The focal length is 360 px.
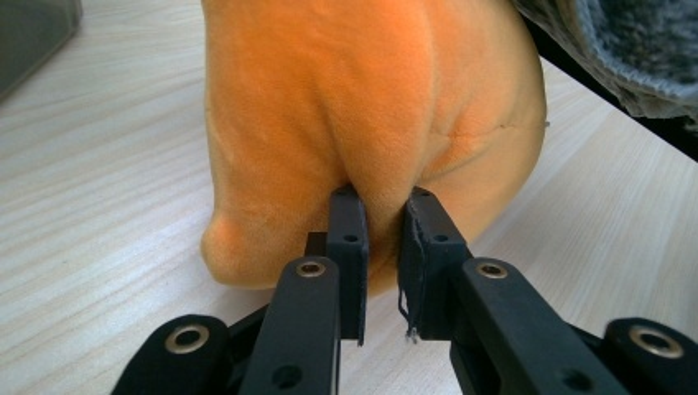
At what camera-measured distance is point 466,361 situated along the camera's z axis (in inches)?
2.71

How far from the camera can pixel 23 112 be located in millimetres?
161

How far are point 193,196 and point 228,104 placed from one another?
87mm

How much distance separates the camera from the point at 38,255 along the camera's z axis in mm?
128

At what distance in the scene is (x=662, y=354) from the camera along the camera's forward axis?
0.05m

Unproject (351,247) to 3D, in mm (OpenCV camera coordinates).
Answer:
(1, 11, 75)

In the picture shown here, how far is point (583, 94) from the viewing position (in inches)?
14.33

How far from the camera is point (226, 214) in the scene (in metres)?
0.10

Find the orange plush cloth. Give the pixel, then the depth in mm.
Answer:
(362, 106), 82 mm

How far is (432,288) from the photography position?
0.07 metres

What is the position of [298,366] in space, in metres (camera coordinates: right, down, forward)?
(-0.007, 0.023, 0.049)

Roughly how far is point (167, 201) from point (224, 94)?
8.8 cm

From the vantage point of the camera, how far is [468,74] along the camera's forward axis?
0.11 metres

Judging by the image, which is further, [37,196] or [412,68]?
[37,196]

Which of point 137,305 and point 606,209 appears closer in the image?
point 137,305

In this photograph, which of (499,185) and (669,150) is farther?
(669,150)

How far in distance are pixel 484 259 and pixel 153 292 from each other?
11.8cm

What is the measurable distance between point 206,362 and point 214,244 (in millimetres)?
48
